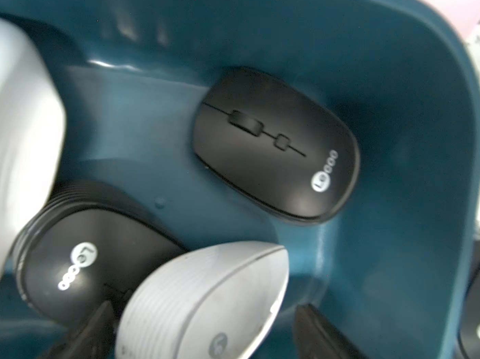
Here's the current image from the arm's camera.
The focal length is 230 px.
Input: To line the hand up with the white mouse located at (201, 311), how far left or right, and how far up or down?
Output: left: 0.1 inches / up: 0.6 inches
Input: Relative to my fingertips, how far to the side is the black mouse located at (274, 144)?
Output: right: 1.2 inches
Input: What's the remaining forward stroke to the black mouse located at (274, 144)?
Output: around 1.7 inches
Input: Where along the depth axis is the white mouse located at (201, 311), counting from the camera?
Output: around 3.1 inches
